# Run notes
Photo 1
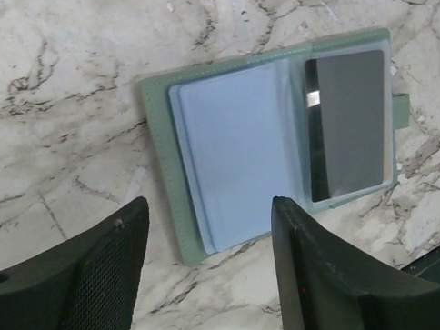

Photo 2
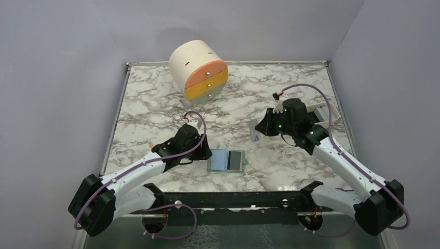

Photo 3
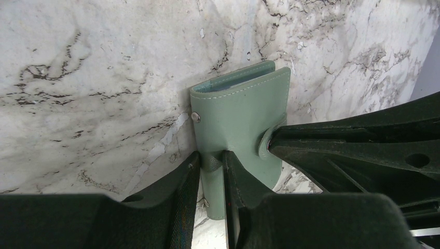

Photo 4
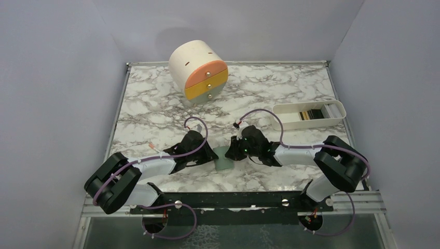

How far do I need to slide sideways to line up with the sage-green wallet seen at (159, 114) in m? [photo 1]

Left by 0.026 m

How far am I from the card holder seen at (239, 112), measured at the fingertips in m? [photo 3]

0.035 m

